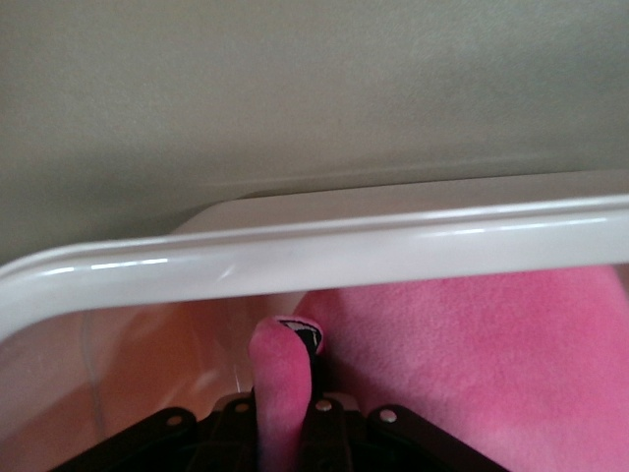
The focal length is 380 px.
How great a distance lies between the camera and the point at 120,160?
211 mm

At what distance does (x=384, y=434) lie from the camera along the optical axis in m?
0.10

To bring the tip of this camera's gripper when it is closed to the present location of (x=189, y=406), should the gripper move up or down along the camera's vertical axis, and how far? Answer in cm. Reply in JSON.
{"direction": "down", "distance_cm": 3.5}

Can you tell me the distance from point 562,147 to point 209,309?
21.6 cm

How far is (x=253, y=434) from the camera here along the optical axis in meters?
0.10

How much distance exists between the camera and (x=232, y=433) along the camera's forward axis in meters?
0.10

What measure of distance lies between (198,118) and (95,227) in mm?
89

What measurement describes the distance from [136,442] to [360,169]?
164 millimetres

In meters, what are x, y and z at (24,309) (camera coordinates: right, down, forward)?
(-0.066, 0.016, 0.085)

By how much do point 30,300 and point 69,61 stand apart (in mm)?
165

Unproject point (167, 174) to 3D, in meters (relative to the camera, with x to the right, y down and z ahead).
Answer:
(-0.084, -0.035, 0.213)

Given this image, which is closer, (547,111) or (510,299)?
(510,299)

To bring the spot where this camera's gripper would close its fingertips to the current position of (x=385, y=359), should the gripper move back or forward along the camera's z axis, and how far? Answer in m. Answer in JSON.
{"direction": "back", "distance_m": 0.028}

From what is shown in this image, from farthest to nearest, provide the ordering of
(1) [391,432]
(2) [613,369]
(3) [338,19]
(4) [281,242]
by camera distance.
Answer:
(3) [338,19] > (2) [613,369] > (1) [391,432] > (4) [281,242]

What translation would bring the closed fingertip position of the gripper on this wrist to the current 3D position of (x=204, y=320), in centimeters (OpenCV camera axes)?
(-5.1, -1.4, 4.7)

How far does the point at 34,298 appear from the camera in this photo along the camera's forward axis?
8.4cm

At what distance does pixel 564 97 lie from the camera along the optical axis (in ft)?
0.67

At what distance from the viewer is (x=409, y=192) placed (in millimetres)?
192

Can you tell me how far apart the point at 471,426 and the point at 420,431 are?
32mm

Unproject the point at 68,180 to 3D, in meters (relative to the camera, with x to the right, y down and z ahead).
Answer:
(-0.141, -0.032, 0.214)

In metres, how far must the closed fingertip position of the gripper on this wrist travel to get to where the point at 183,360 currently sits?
0.08

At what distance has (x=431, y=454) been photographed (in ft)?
0.30

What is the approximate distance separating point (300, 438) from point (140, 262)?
0.209ft

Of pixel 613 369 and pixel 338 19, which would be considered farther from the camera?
pixel 338 19

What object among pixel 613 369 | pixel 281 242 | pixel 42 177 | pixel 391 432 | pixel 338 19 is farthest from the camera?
pixel 42 177

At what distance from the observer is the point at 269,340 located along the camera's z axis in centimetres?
12.6

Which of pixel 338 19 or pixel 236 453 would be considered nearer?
pixel 236 453
